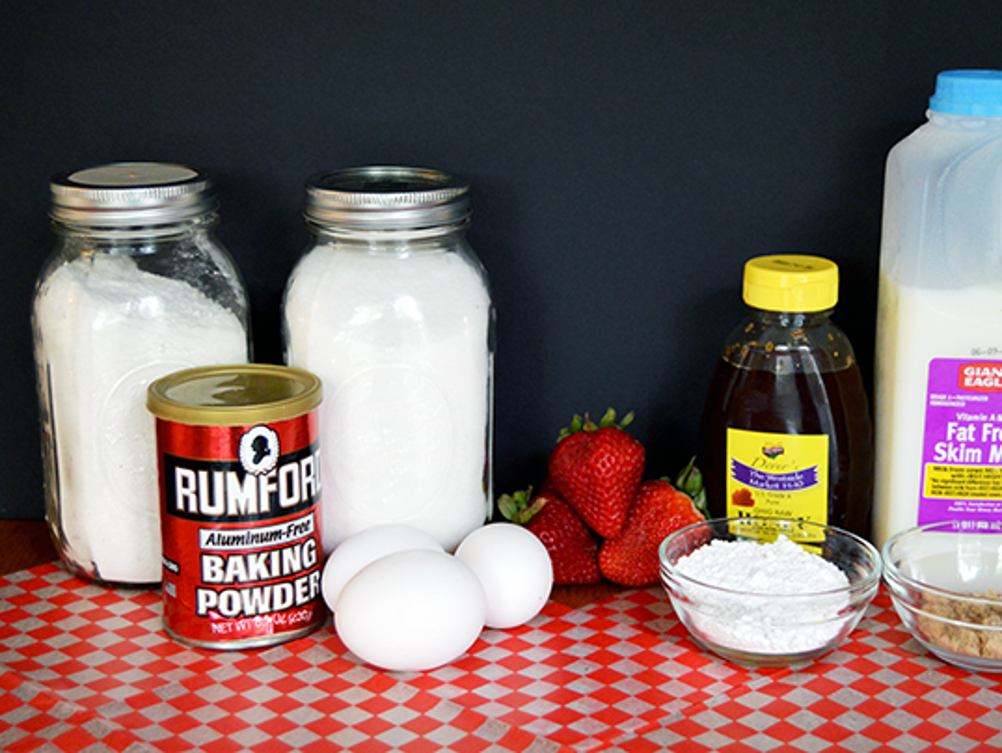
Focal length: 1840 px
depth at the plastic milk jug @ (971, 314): 0.78 metres.
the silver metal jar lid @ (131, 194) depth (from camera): 0.77 metres.
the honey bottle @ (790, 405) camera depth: 0.80 metres.
